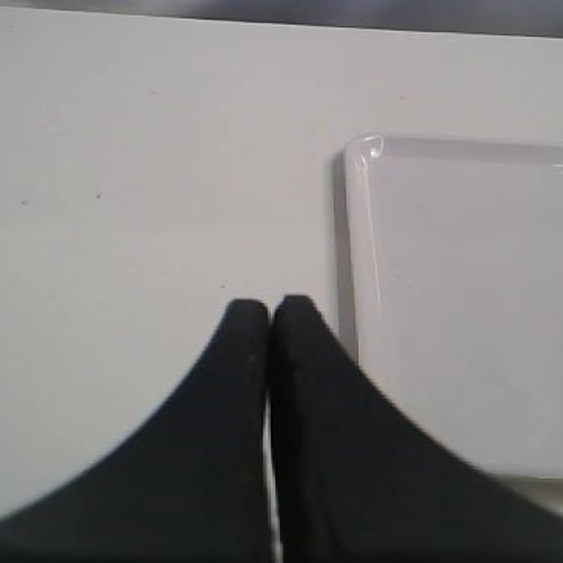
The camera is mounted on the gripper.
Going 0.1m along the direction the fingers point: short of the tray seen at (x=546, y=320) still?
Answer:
Yes.
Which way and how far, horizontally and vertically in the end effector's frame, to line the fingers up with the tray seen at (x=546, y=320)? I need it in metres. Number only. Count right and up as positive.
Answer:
[0.139, -0.128]
